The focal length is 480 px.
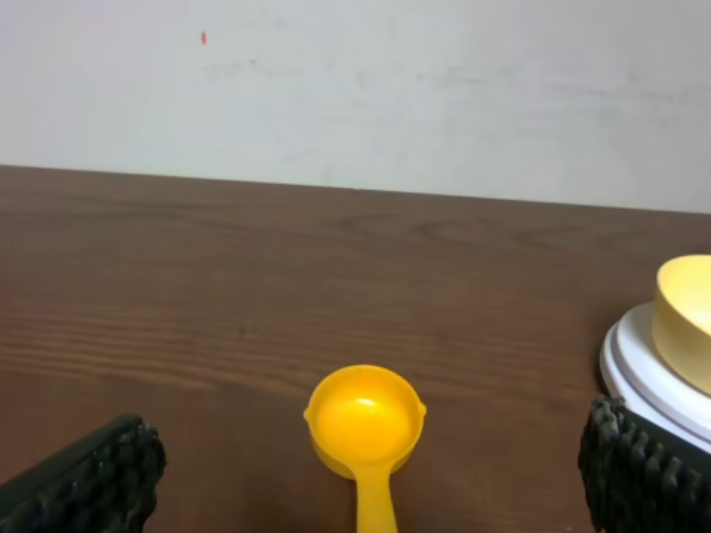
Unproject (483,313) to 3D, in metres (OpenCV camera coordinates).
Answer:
(0.106, 0.039, 0.396)

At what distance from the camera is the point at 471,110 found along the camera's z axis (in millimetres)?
554

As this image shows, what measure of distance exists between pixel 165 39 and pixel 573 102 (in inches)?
18.29

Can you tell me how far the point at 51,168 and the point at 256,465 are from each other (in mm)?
532

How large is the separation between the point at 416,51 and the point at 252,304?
0.333m

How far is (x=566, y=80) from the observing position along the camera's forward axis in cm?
53.3

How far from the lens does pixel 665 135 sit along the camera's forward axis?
561 mm

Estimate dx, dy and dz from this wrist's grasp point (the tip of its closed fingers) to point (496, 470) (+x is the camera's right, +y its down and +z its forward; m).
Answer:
(0.078, 0.082, 0.175)

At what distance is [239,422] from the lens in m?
0.290

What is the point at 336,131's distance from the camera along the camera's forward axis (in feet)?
1.880

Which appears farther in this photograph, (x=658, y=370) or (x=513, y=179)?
(x=513, y=179)

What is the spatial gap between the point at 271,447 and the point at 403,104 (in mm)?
415

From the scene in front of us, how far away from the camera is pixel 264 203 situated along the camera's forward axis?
55.0 cm

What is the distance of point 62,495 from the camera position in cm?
7.2

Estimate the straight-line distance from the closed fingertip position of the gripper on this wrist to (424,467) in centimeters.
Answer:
19.5

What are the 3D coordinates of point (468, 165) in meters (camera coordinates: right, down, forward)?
(0.140, -0.125, 0.588)

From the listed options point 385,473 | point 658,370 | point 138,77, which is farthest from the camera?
point 138,77

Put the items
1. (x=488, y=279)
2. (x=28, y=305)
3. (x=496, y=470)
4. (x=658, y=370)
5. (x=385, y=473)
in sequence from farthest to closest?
(x=488, y=279), (x=28, y=305), (x=658, y=370), (x=496, y=470), (x=385, y=473)

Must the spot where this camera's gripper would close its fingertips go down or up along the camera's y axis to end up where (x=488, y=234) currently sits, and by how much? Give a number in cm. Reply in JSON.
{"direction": "up", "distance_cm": 6.8}

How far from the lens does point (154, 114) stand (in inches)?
22.58

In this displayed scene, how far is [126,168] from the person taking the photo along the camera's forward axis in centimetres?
61.0

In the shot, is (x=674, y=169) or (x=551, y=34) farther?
(x=674, y=169)

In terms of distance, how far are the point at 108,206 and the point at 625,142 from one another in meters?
0.600

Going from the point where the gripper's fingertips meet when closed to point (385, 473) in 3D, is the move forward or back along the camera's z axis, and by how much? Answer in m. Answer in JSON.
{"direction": "forward", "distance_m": 0.142}

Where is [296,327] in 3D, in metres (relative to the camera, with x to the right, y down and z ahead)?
(-0.044, 0.047, 0.368)

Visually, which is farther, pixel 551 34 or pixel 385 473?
pixel 551 34

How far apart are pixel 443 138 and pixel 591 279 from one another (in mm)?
239
